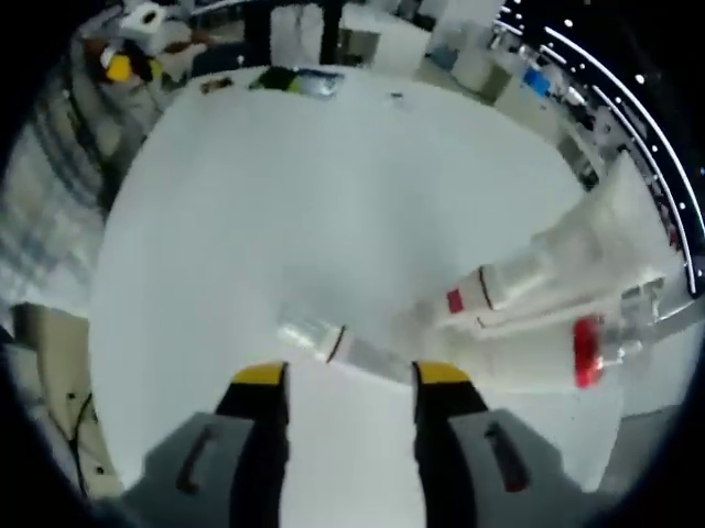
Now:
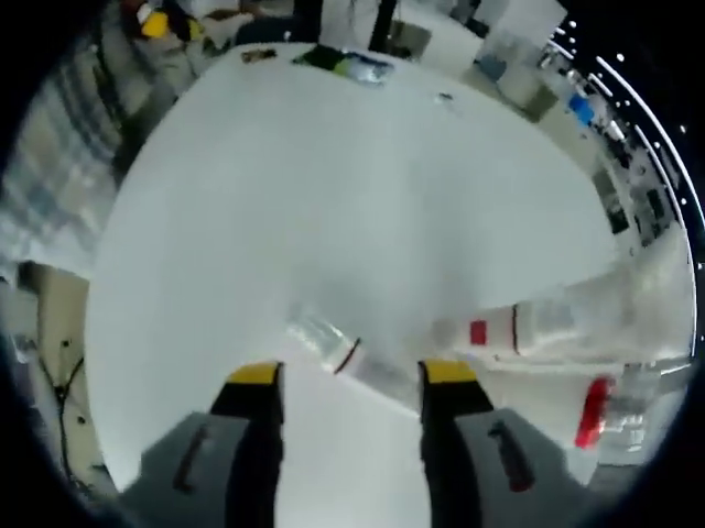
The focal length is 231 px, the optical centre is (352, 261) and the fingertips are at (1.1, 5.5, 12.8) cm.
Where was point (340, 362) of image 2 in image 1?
[330, 350]
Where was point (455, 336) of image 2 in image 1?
[435, 311]
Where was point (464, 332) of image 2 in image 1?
[443, 305]
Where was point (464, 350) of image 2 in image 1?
[446, 321]
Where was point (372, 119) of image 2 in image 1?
[329, 129]
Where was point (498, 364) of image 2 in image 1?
[484, 330]
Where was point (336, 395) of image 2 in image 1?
[332, 382]
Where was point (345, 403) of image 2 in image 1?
[340, 389]
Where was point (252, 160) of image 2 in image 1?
[223, 182]
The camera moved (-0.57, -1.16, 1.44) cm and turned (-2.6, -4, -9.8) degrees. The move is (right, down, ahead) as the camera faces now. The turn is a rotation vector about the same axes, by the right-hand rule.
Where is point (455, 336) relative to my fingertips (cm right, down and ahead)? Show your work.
Match in image 1: (435, 311)
Lens distortion: too large to triangulate
Depth by eye ≈ 14.5 cm
Right of the camera ≈ 7.3 cm
Down from the camera ≈ 5.3 cm
From the fingertips = (right, down, depth) - fingertips = (7.3, 5.3, 14.5) - (1.1, 5.5, 12.8) = (6.2, -0.2, 1.7) cm
Between the fingers? no
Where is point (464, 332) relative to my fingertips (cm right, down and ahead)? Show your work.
Match in image 1: (443, 305)
Lens distortion: too large to triangulate
Depth by eye ≈ 13.4 cm
Right of the camera ≈ 7.4 cm
Down from the camera ≈ 4.7 cm
From the fingertips = (right, down, depth) - fingertips = (7.4, 4.7, 13.4) - (1.1, 5.5, 12.8) = (6.3, -0.8, 0.6) cm
Between the fingers? no
